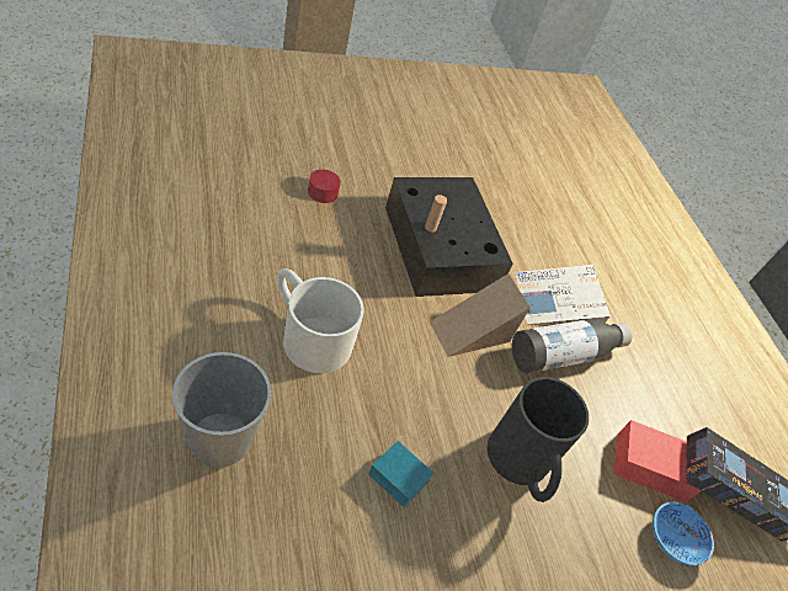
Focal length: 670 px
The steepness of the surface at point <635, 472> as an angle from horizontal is 89°.
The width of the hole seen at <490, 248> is 0.020 m.
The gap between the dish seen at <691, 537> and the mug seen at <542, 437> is 0.112 m.
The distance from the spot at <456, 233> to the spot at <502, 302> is 0.115 m.
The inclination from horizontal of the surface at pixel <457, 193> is 0°.
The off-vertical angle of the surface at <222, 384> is 8°.
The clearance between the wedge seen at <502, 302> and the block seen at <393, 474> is 0.142 m.
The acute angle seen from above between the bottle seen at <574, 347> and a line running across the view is 19°.
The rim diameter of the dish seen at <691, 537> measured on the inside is 0.061 m.
